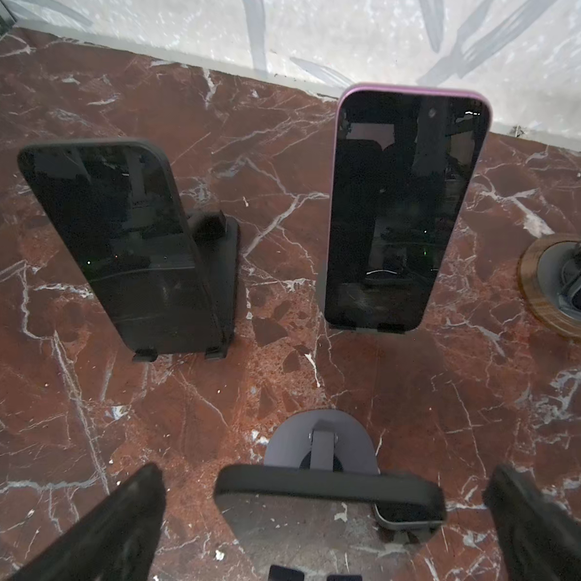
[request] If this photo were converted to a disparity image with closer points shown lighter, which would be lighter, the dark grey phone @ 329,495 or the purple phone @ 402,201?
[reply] the dark grey phone
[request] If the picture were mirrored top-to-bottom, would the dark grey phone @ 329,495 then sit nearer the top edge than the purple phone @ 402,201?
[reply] yes
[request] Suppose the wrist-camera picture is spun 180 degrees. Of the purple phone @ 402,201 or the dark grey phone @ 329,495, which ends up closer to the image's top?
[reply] the dark grey phone
